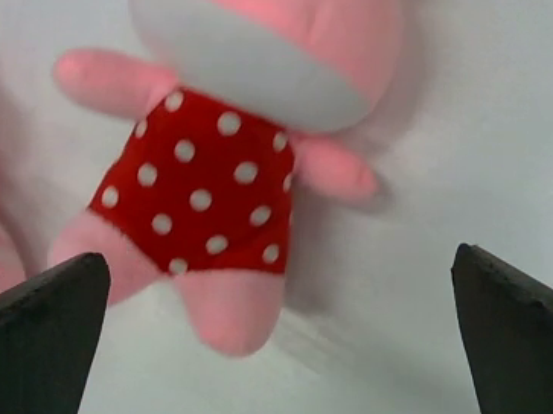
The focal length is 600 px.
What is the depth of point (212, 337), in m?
0.22
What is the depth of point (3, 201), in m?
0.34
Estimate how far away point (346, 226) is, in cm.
27.6
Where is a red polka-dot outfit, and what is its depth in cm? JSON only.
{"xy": [197, 187], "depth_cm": 22.7}
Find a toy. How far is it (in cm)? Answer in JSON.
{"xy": [264, 0], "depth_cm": 20.1}
